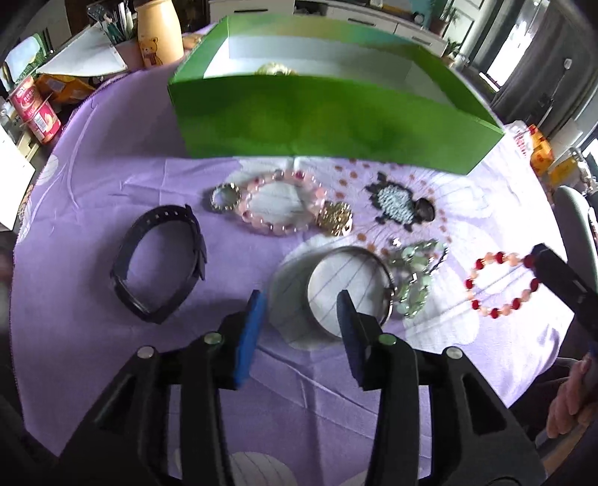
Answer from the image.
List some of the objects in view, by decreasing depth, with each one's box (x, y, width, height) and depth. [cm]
- silver bangle: [210, 182, 31, 31]; 15.3 cm
- pink bead bracelet: [235, 170, 117, 66]; 14.4 cm
- silver bangle: [305, 246, 92, 92]; 14.1 cm
- black wristband: [110, 205, 97, 119]; 12.9 cm
- green box: [169, 14, 334, 160]; 11.0 cm

